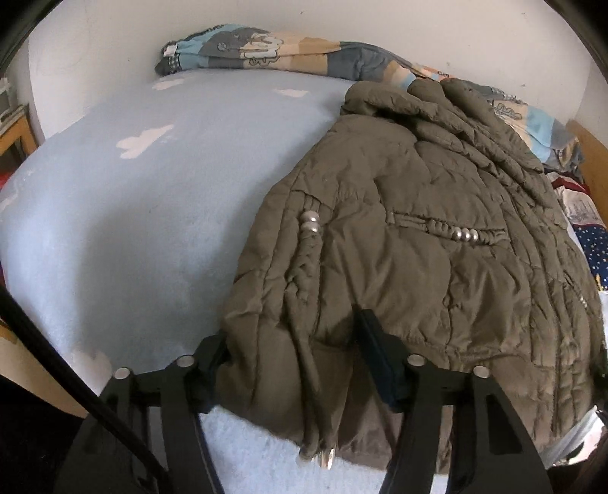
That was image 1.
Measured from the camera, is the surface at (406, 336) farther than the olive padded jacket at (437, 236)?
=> No
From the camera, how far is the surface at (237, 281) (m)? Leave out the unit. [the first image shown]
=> 0.115
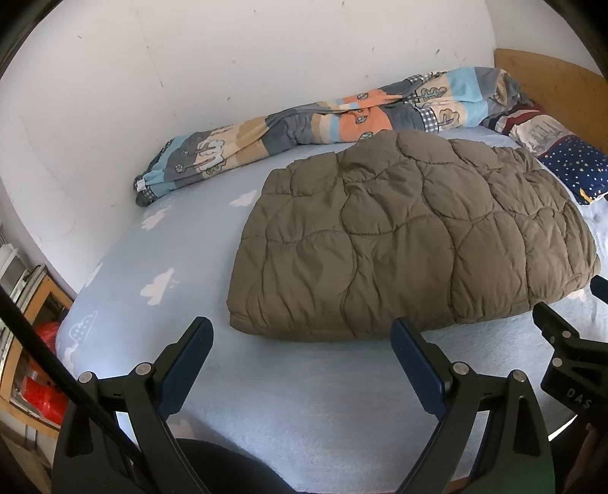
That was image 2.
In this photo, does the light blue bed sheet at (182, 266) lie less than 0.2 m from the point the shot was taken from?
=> No
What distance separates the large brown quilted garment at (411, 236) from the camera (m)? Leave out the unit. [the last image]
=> 0.196
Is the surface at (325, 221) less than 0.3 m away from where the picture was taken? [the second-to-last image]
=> Yes
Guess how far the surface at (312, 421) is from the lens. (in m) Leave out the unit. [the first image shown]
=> 0.082
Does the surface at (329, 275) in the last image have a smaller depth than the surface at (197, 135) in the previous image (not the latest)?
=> Yes
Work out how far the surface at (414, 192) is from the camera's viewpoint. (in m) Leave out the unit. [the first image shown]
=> 0.164
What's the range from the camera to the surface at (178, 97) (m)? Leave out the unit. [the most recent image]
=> 0.973
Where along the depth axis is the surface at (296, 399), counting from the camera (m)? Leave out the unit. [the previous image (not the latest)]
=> 0.085
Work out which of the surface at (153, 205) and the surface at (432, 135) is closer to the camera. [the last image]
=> surface at (432, 135)
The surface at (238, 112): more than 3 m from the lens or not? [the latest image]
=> No
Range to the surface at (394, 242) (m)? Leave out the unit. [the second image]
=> 0.201
